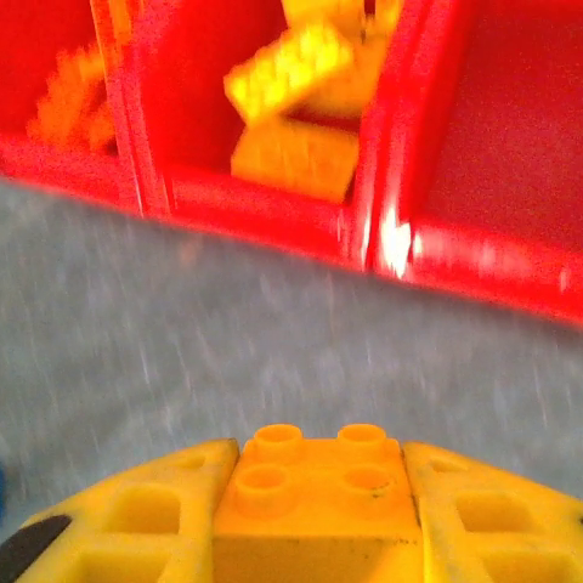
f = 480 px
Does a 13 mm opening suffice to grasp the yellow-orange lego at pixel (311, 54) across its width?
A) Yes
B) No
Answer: B)
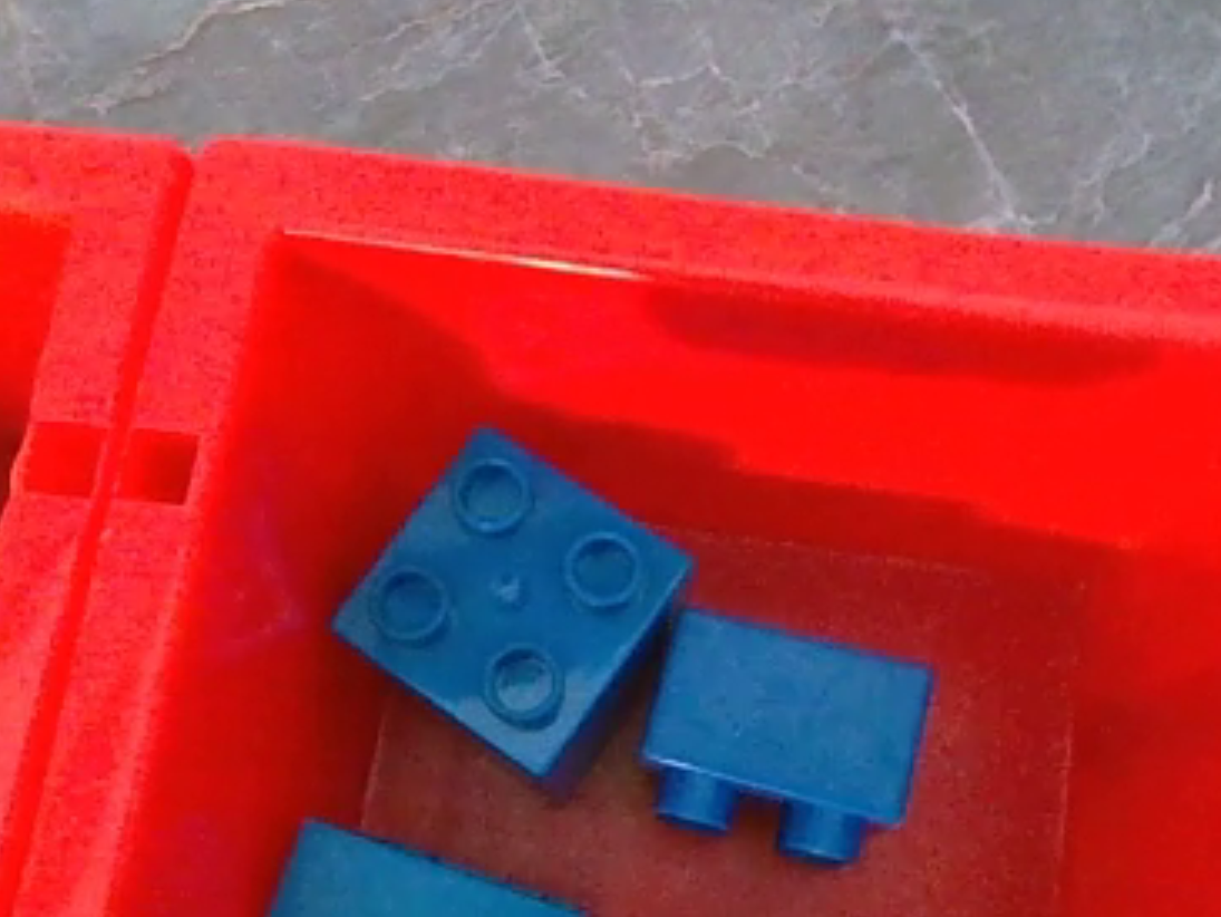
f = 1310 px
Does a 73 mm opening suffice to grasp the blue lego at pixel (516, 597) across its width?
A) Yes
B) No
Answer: A)
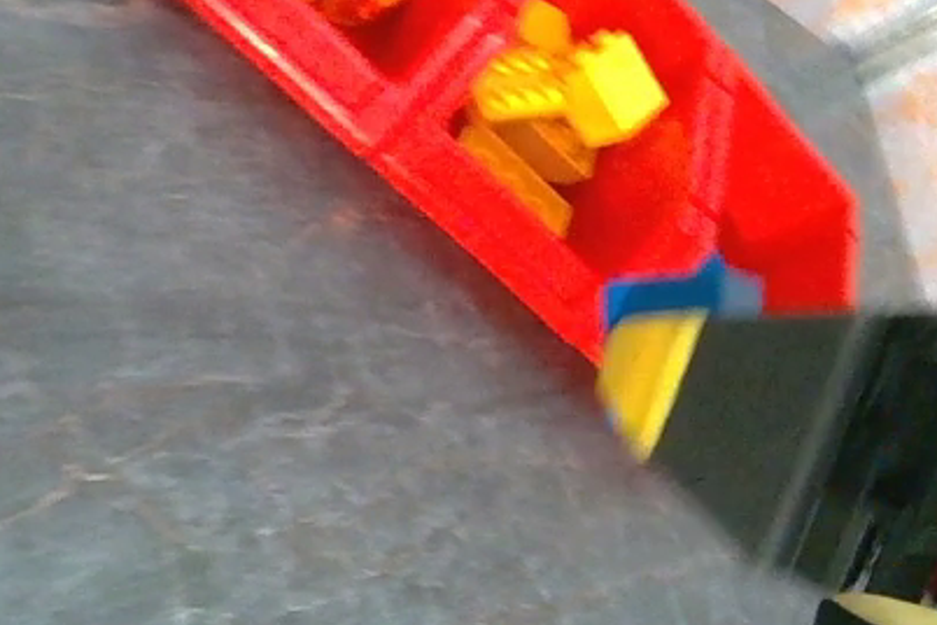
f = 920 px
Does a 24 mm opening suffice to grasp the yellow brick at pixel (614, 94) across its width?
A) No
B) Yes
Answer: A)
